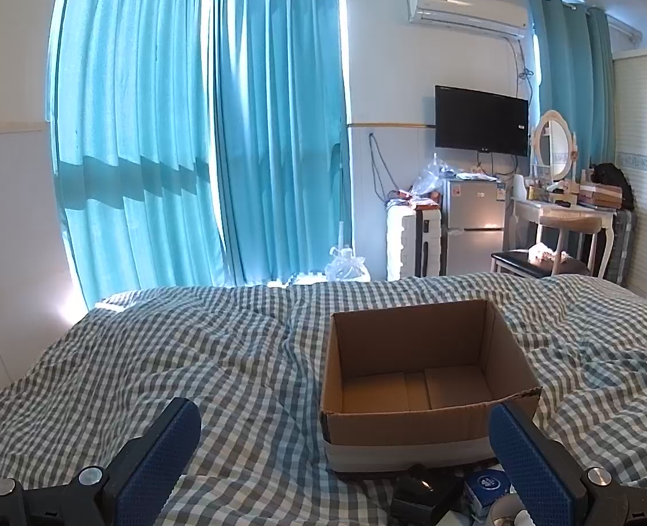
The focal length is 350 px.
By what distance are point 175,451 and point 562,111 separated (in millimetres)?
2984

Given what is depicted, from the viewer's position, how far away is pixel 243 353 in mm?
523

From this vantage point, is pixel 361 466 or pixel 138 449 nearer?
pixel 138 449

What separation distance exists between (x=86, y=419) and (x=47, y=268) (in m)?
0.51

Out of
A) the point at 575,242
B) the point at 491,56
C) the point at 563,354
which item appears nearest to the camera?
the point at 563,354

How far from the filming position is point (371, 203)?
2.38 m

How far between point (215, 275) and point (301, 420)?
78.28 inches

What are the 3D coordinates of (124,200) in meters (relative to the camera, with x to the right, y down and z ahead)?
(-0.764, -0.258, 1.190)

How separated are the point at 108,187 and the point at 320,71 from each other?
1690 millimetres

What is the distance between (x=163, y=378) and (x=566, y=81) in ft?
9.98

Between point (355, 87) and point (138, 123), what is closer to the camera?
point (138, 123)

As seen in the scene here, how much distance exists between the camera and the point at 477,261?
2.07 m

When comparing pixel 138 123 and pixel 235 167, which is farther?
pixel 235 167

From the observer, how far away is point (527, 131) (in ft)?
6.98

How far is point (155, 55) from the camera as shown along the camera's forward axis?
1323 millimetres

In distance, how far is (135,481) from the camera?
0.06m

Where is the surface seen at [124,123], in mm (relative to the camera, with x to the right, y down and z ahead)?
(-784, -571, 1154)

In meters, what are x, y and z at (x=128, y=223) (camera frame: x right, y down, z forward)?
(-0.760, -0.172, 1.222)

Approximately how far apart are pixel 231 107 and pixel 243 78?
225 millimetres

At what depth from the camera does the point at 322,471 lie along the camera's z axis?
13.02 inches

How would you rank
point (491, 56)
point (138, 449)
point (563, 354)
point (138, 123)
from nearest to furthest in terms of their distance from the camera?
1. point (138, 449)
2. point (563, 354)
3. point (138, 123)
4. point (491, 56)

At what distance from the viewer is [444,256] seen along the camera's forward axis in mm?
2067

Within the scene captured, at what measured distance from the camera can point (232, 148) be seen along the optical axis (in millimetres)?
2296
